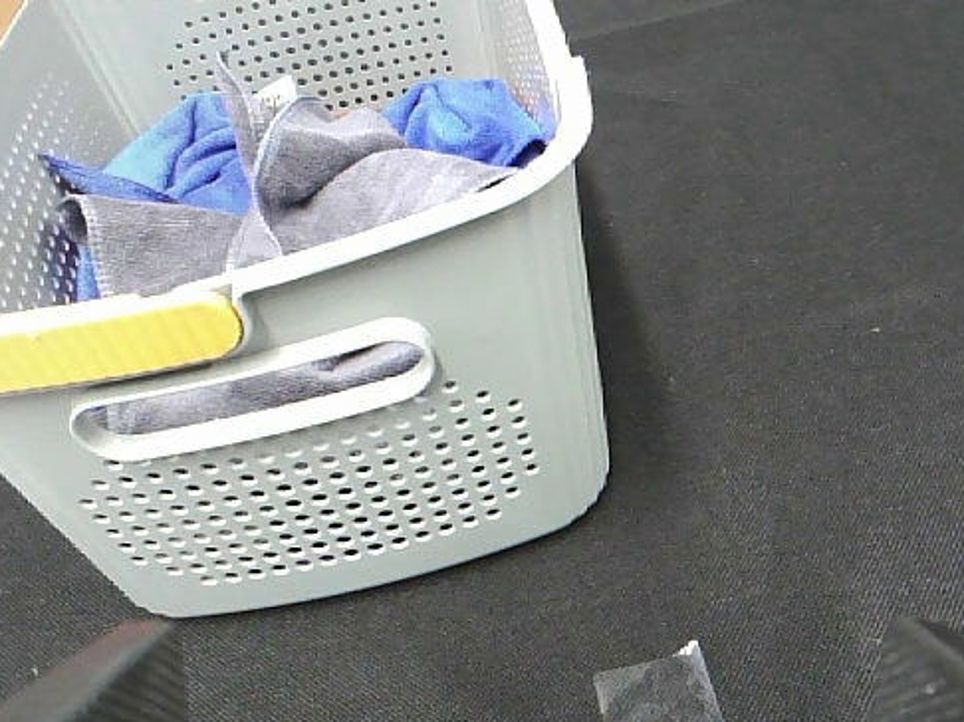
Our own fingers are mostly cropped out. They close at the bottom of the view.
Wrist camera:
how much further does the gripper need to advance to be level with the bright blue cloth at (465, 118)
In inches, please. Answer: About 16.9 inches, forward only.
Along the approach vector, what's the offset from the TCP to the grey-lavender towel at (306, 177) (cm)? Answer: Estimated 36.4 centimetres.
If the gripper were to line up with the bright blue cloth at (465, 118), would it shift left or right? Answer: Hmm, left.
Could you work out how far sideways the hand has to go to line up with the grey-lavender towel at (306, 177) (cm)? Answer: From here, 9.8 centimetres left.
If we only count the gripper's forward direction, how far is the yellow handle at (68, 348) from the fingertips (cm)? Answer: About 18.1 centimetres along the axis.
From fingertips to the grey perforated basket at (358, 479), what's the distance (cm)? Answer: It's 25.7 centimetres.
